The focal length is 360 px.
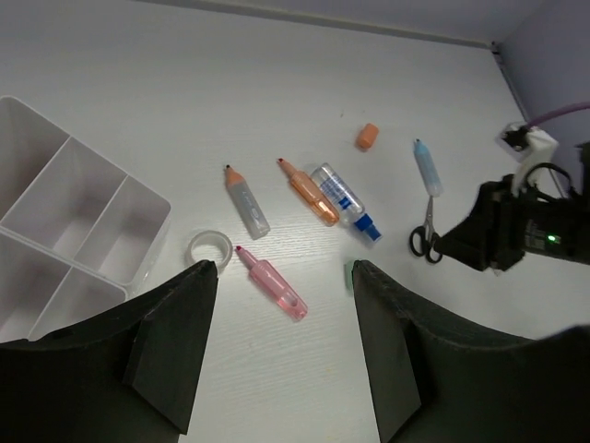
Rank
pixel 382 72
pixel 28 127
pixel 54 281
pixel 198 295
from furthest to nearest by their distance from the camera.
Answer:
pixel 382 72, pixel 54 281, pixel 28 127, pixel 198 295

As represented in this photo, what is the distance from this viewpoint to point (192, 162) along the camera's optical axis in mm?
460

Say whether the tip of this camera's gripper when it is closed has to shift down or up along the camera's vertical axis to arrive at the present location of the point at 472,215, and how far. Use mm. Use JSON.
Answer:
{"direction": "up", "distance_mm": 29}

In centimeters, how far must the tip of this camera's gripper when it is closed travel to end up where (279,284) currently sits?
28.7

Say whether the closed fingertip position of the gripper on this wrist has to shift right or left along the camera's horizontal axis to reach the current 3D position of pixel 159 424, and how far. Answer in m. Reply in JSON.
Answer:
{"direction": "left", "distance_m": 0.029}

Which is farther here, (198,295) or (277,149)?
(277,149)

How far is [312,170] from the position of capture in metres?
0.52

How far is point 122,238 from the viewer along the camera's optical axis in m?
0.39

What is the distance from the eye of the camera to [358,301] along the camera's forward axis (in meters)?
0.14

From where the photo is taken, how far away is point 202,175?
1.504 feet

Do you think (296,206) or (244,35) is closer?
(296,206)

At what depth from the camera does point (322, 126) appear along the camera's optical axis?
1.823 ft

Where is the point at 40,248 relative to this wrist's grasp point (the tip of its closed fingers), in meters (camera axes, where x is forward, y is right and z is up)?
(0.125, -0.192, -0.001)

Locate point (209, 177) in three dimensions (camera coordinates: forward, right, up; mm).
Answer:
(461, -112, 63)

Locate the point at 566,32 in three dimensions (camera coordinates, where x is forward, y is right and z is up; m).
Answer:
(0.730, 0.549, 0.396)

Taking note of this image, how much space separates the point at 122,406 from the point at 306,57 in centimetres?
61.6

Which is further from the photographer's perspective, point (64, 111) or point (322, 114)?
point (322, 114)

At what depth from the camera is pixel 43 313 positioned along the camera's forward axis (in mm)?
271

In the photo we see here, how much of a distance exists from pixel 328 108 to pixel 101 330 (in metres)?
0.55

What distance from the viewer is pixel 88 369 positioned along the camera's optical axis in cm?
6.1

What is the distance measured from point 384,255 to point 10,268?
421mm

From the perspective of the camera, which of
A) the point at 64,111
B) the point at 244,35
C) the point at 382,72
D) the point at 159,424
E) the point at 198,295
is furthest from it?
the point at 382,72

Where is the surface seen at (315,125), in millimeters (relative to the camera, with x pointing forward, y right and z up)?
(552, 28, 154)

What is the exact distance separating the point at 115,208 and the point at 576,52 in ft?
2.91

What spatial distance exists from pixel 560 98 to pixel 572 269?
1.206 feet

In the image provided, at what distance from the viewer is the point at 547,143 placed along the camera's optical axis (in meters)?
0.35
